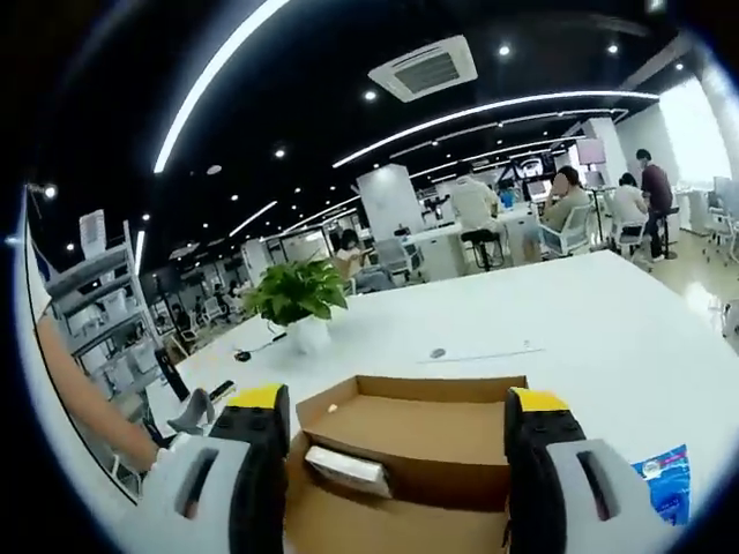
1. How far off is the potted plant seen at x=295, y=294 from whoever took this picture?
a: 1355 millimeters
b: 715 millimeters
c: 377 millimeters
b
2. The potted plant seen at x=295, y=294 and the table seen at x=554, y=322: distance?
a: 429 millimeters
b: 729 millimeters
b
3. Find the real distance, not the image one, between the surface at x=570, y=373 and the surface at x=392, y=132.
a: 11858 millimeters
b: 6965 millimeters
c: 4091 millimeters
c
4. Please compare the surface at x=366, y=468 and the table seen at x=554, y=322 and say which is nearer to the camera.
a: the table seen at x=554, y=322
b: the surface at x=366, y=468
b
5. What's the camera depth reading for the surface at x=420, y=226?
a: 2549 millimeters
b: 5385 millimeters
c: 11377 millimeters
b
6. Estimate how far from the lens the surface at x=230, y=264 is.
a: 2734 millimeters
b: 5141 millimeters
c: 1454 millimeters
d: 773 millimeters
b
